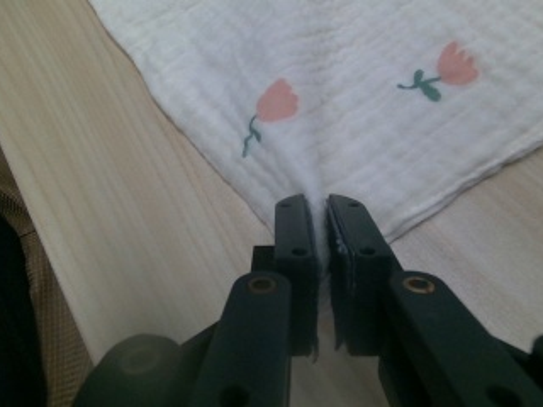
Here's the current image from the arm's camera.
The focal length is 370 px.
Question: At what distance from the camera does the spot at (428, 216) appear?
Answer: 4.4 in

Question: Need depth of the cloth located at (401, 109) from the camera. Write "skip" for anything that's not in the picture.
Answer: 5.0 in

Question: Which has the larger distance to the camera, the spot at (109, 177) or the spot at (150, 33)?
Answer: the spot at (150, 33)

